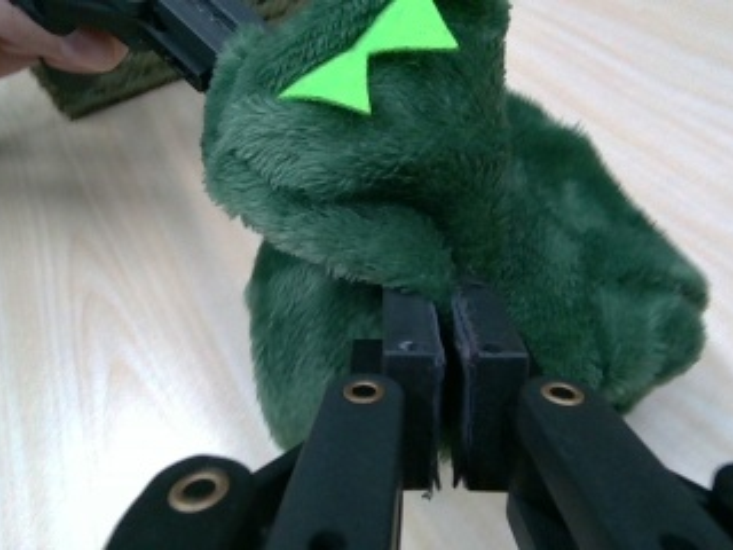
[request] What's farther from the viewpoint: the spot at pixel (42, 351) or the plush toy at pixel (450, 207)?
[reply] spot at pixel (42, 351)
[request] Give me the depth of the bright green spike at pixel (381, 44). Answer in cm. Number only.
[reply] 8.6
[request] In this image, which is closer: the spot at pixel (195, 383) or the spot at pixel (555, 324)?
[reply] spot at pixel (555, 324)
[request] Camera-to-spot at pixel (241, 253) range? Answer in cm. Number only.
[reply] 22.3
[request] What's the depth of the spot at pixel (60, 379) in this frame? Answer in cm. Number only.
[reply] 19.5
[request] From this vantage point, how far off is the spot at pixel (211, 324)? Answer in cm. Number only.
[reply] 20.1
